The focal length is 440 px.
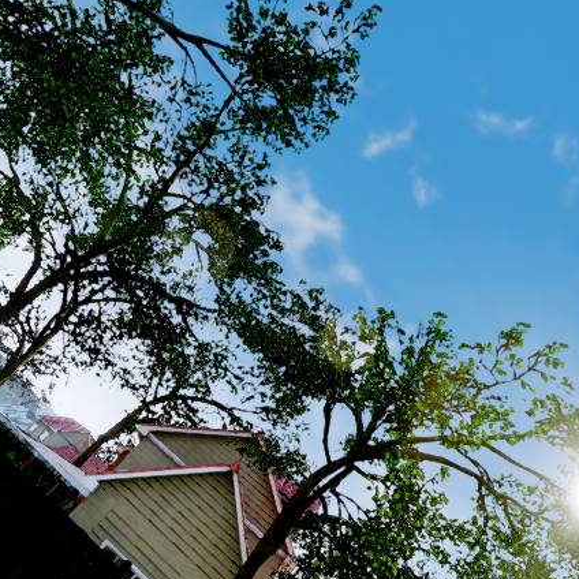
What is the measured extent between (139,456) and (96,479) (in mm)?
5592

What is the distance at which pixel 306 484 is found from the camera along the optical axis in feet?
41.0

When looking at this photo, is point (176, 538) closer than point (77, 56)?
No

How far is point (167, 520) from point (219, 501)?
172cm

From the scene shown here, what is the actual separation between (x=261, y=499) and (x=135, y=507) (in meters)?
7.10

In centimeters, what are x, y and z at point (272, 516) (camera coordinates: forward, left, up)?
(1903, 76, -1010)

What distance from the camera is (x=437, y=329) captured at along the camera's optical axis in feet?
23.1

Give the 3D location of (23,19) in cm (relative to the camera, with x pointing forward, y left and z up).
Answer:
(715, 430, 435)

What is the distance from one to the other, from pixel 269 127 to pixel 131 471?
449 inches

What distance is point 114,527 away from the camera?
1329cm

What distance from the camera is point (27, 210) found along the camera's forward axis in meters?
23.2

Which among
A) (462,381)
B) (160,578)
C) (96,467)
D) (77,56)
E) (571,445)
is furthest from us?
(96,467)

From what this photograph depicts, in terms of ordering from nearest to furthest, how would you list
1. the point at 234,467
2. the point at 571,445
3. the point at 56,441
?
1. the point at 571,445
2. the point at 234,467
3. the point at 56,441

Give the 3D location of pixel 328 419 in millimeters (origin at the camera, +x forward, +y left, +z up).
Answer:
(13595, -1215, -4121)

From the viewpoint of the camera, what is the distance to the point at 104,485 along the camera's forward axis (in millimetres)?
13863

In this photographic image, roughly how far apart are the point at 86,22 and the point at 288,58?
17.2 feet

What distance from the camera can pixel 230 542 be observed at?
13825 millimetres

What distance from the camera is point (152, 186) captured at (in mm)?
23349

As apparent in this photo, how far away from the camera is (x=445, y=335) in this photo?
49.4 ft

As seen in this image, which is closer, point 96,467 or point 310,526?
point 310,526

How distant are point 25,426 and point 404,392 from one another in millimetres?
83779

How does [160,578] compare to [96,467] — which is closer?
[160,578]

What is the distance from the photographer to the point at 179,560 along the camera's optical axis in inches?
521
